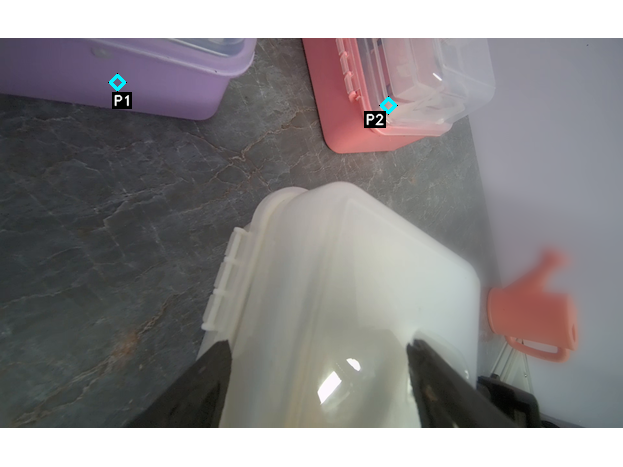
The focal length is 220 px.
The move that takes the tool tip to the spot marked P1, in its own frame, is 10.9 centimeters to the left, 10.2 centimeters up and 8.1 centimeters forward.
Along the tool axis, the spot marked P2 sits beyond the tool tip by 15.6 centimeters.
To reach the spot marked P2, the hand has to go right.
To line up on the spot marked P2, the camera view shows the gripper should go up.
